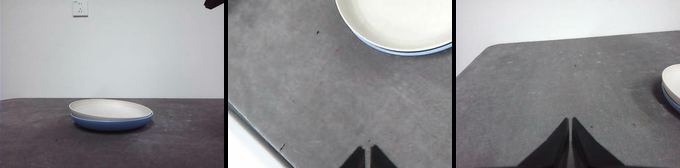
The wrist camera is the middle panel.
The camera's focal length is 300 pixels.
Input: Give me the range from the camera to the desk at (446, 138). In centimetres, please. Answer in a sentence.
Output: I'd say 30.2 cm.
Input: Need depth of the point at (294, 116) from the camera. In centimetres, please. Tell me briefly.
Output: Roughly 38.6 cm.
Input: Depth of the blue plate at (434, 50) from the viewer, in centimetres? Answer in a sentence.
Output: The blue plate at (434, 50) sits about 31.6 cm away.
